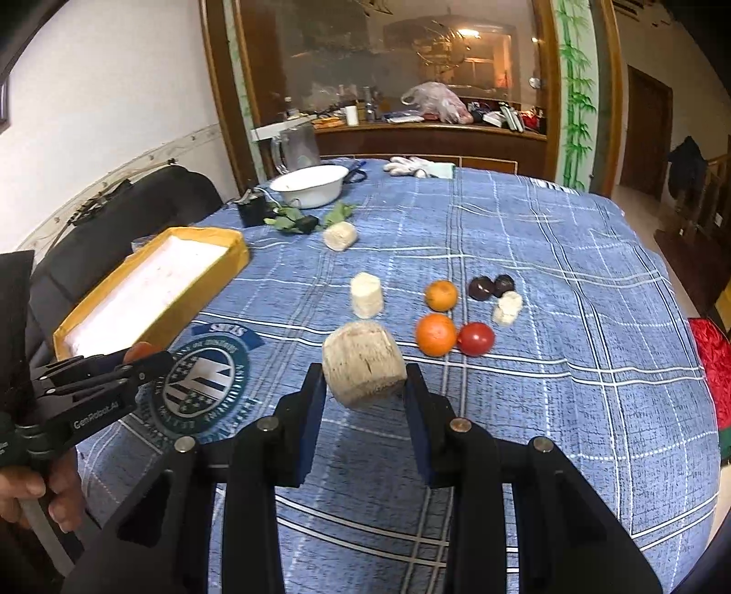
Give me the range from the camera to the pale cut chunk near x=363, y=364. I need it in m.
Close to 0.105 m.
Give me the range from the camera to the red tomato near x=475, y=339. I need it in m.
Close to 0.212 m.
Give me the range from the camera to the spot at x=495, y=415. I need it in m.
Close to 0.179 m.
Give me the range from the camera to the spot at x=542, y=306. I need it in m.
Close to 0.252 m.
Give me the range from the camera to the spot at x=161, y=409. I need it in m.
Close to 0.207 m.
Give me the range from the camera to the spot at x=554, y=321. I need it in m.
Close to 0.234 m.
